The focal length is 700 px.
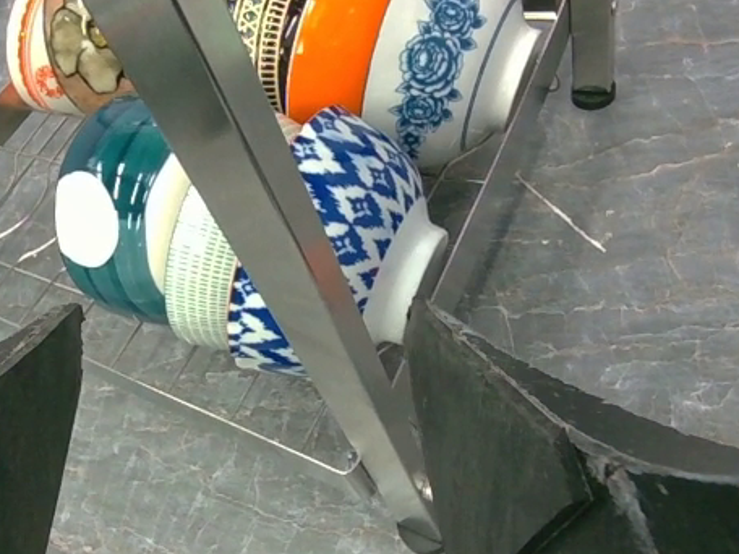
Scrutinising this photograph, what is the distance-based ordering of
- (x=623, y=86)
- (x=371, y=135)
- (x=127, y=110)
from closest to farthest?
1. (x=371, y=135)
2. (x=127, y=110)
3. (x=623, y=86)

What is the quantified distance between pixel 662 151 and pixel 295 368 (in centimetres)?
24.0

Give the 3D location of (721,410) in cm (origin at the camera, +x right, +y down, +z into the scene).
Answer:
(14.0, 5.3, 31.3)

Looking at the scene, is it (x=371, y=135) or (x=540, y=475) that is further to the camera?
(x=371, y=135)

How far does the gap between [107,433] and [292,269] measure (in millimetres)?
275

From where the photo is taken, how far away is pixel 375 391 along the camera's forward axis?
0.634 ft

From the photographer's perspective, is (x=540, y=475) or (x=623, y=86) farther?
(x=623, y=86)

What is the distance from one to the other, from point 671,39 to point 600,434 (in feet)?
1.346

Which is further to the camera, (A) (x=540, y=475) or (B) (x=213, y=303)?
(B) (x=213, y=303)

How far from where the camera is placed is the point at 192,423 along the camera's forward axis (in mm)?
364

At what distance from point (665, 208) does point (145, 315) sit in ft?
0.845

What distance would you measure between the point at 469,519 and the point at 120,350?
332 mm

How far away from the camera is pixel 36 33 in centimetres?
39.4

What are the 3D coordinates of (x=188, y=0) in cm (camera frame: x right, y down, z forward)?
(-2.5, -3.8, 9.2)

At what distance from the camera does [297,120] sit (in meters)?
0.323

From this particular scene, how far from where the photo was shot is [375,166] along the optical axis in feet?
0.836

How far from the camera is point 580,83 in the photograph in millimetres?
411

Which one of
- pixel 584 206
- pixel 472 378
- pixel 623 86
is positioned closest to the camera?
pixel 472 378

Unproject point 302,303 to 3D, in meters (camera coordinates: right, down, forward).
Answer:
(-0.016, 0.006, 0.157)

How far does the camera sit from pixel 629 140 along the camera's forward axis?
40.0 cm

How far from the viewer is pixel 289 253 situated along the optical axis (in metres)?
0.140

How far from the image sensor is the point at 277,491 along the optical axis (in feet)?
1.094

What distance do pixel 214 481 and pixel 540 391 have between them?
275 mm
